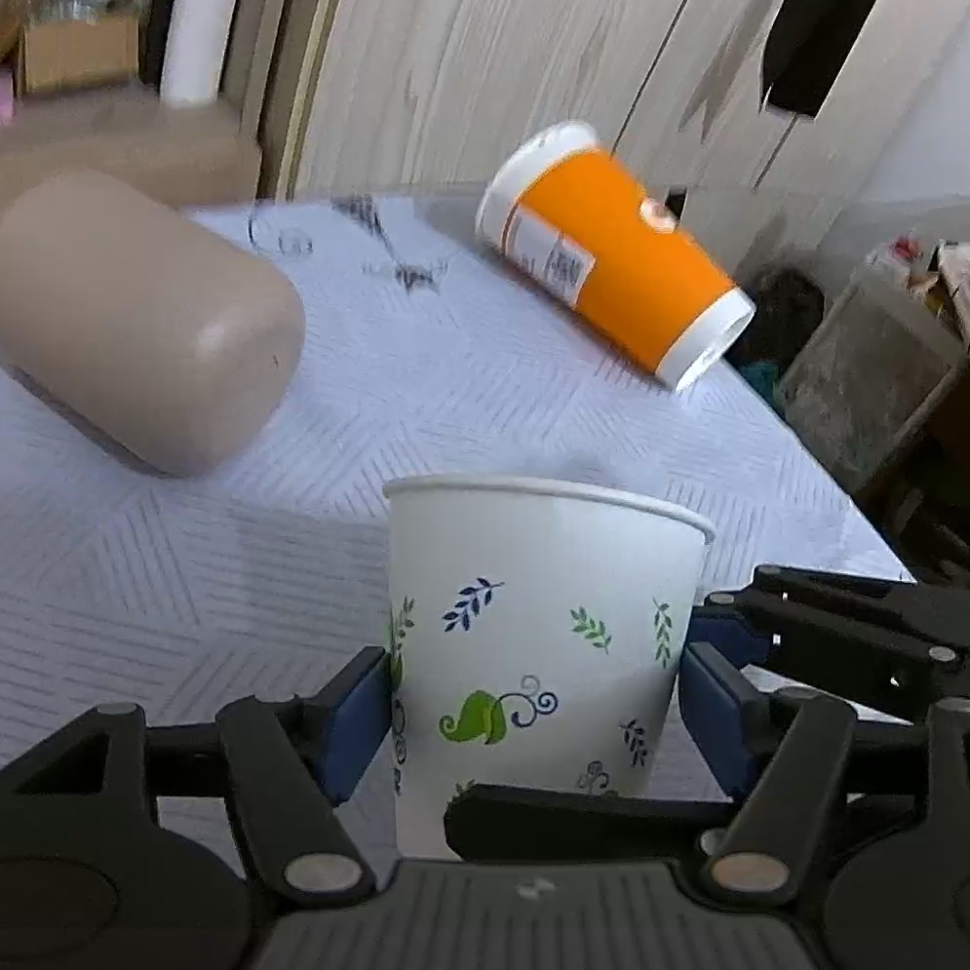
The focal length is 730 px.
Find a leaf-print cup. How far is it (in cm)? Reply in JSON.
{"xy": [541, 601], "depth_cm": 12.1}
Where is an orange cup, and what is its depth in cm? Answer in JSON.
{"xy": [562, 210], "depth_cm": 33.4}
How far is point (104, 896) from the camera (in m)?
0.051
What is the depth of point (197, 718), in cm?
18.1
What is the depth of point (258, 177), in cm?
60.3
